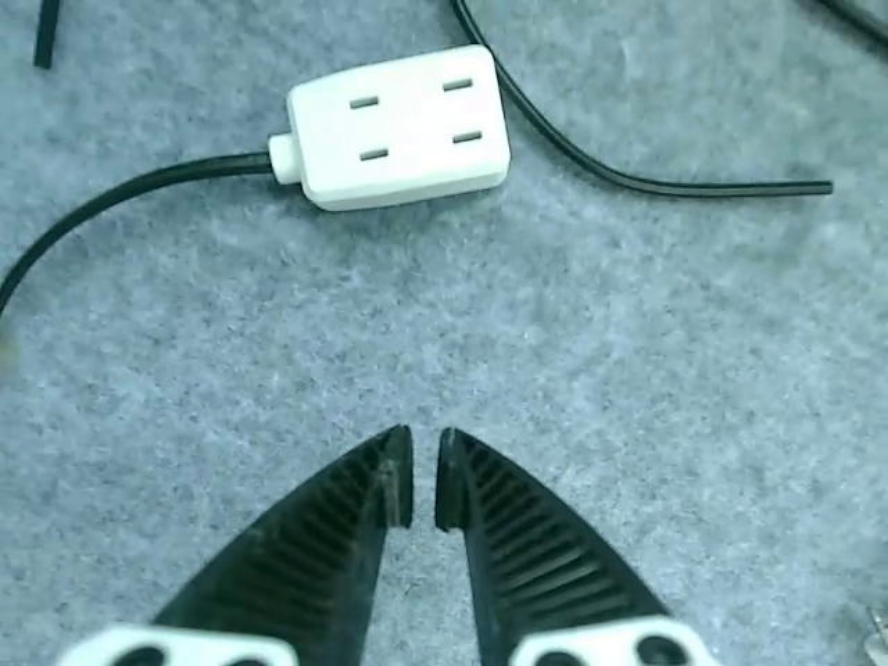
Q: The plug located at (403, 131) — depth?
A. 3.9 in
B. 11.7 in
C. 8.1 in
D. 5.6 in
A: D
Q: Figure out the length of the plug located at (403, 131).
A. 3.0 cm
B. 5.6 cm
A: B
